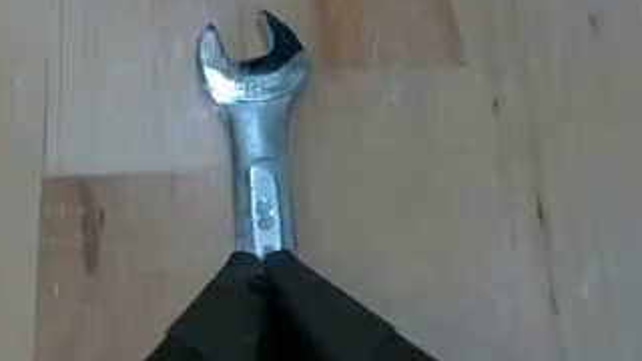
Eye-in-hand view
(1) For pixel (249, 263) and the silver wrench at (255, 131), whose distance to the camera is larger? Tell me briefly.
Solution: Probably the silver wrench at (255, 131).
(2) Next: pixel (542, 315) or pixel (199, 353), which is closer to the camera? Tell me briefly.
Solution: Pixel (199, 353) is the nearer one.
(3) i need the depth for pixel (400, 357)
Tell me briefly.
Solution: 0.072 m from the camera.
